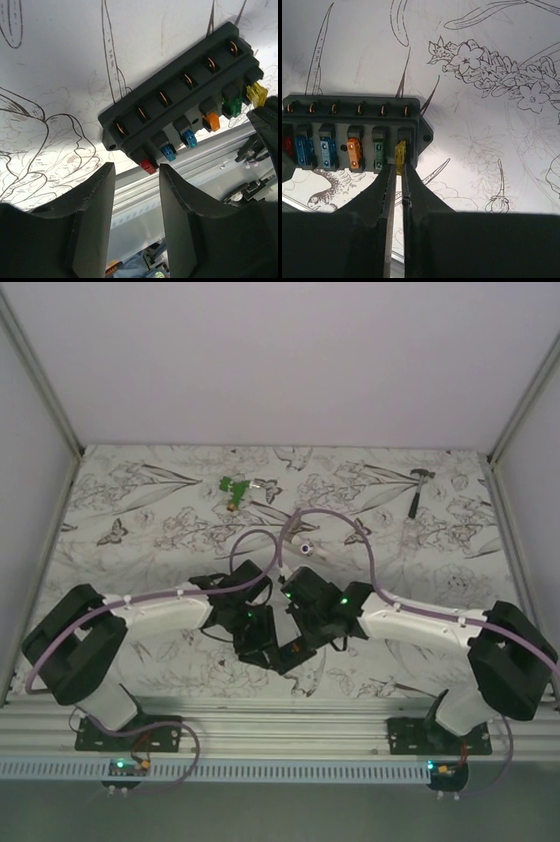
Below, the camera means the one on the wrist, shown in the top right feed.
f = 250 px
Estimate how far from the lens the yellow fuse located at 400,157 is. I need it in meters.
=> Roughly 0.148 m from the viewpoint.
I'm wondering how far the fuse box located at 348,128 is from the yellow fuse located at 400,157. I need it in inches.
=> My estimate is 1.4 in.
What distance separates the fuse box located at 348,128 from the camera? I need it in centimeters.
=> 15.0 cm.
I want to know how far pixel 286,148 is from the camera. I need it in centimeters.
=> Close to 15.2 cm.
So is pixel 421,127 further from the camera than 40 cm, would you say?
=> no
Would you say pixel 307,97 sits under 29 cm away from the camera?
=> yes
